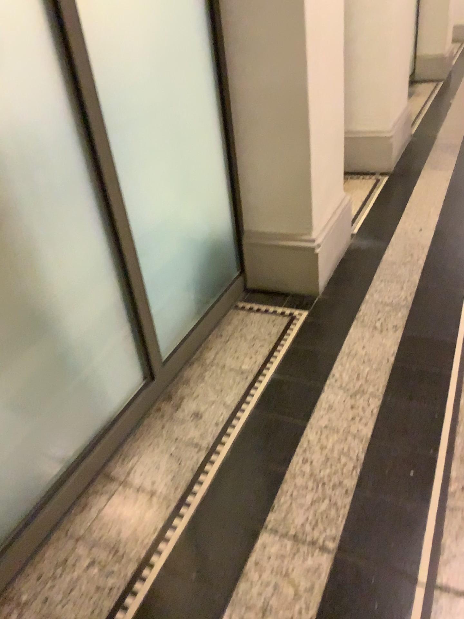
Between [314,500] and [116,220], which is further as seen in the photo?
[116,220]

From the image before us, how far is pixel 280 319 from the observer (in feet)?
7.48

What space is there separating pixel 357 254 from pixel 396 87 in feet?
5.63

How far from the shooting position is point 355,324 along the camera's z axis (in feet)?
7.17

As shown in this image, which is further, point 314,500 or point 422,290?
point 422,290

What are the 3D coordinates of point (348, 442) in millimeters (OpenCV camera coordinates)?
(375, 447, 1629)

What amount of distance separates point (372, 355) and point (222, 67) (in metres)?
1.28

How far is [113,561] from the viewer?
1367mm

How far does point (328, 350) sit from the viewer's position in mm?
2045

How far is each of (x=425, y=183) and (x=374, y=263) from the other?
4.13 ft

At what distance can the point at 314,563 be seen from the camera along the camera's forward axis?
1298 mm

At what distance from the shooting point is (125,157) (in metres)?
1.56

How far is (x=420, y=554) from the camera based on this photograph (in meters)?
1.29

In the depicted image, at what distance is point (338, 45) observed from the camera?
7.09 ft

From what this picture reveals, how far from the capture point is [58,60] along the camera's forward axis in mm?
1272

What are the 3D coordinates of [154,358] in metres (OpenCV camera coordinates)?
(-0.28, 0.20, 1.85)

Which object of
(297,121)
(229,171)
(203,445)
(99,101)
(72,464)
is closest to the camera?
(99,101)

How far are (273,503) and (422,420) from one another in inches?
22.7

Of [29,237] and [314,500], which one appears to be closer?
[29,237]

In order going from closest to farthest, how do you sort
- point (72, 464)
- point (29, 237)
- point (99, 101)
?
point (29, 237), point (99, 101), point (72, 464)

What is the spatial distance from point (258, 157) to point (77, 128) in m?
0.96

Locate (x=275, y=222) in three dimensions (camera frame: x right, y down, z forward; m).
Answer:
(0.20, -0.36, 2.28)

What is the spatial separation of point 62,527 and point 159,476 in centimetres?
31
